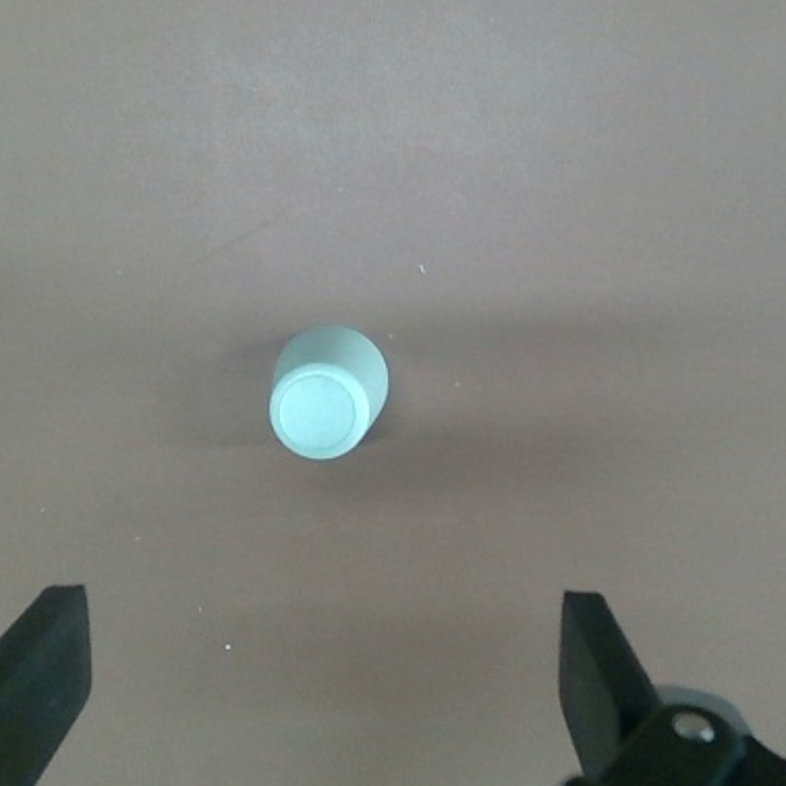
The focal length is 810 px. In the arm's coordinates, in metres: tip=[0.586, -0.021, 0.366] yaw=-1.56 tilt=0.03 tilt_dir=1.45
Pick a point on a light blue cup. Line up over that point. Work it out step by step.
Light blue cup: at (328, 397)
Spot straight below the gripper: (380, 347)
Gap right in the picture ≈ -0.026 m
Gap up in the picture ≈ -0.016 m
Picture right, in the arm's axes = (cos(yaw), sin(yaw)) = (cos(-1.56), sin(-1.56)) = (0.011, -1.000)
Picture up, in the arm's axes = (-sin(yaw), cos(yaw)) = (1.000, 0.011)
Move = gap right × picture right + gap up × picture up = -0.026 × (0.011, -1.000) + (-0.016) × (1.000, 0.011) = (-0.016, 0.026) m
Goal = tip + move = (0.586, -0.021) + (-0.016, 0.026) = (0.570, 0.005) m
Distance to move = √((-0.016)² + 0.026²) = 0.031 m
Lined up to begin with (within 0.02 m)? 0.031 ≥ 0.02, so no
